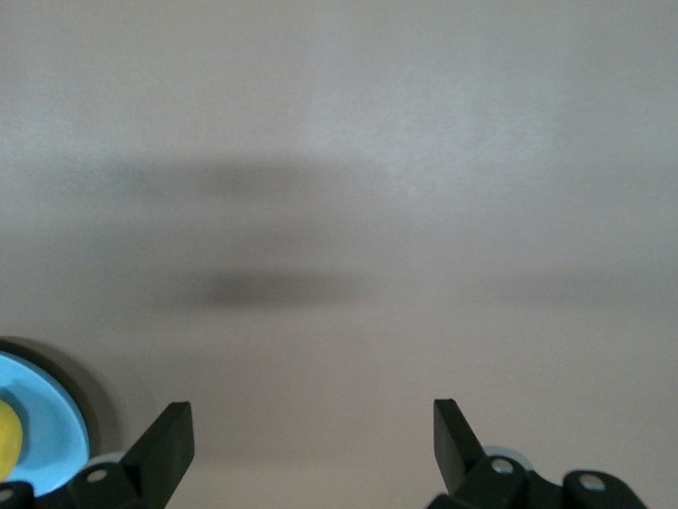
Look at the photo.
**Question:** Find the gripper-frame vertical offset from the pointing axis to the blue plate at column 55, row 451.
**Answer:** Move 15.5 centimetres down.

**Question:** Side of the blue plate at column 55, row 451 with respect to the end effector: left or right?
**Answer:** Left, no doubt.

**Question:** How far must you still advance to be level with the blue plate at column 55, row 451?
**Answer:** That'd be 21.6 centimetres.

